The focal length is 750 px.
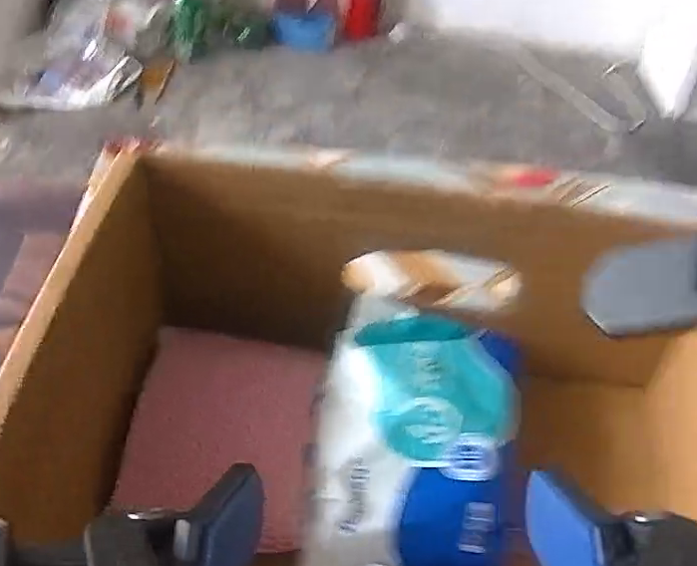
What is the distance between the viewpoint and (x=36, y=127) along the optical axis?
56.16 inches

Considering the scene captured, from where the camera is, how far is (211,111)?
1.49 metres

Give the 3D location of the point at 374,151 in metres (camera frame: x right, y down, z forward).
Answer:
(0.049, -0.253, 1.435)

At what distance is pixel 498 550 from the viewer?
28.1cm

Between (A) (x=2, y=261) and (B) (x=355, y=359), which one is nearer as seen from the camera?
(B) (x=355, y=359)

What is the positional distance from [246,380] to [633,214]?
0.631 ft

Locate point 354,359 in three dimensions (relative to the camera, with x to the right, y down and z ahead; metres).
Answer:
(0.003, 0.033, 0.326)

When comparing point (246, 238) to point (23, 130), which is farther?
point (23, 130)

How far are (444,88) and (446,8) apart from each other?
263 mm

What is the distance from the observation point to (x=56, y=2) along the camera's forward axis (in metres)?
1.58

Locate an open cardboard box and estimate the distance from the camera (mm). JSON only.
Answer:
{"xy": [50, 325], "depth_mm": 252}

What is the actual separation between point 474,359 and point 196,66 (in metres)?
1.45

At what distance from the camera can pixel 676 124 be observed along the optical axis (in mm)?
1603

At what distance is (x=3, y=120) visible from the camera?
1.44 metres

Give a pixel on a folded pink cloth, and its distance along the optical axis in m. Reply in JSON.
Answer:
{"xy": [209, 415], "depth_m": 0.322}

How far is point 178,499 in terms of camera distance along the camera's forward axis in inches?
11.52

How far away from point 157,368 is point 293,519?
3.98 inches

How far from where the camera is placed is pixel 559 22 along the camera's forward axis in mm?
1717

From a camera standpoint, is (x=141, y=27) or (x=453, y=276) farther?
(x=141, y=27)
